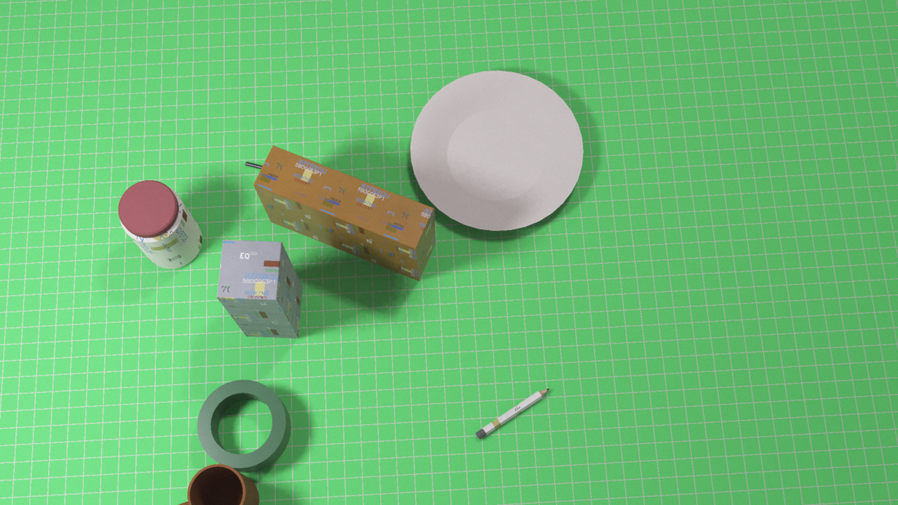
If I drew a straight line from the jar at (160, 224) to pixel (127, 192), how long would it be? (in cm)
6 centimeters
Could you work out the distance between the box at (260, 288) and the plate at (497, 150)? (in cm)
42 centimeters
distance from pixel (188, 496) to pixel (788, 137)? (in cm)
92 centimeters
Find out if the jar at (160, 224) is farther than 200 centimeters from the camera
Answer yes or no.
no
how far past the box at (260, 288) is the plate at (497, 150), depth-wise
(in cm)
26 centimeters
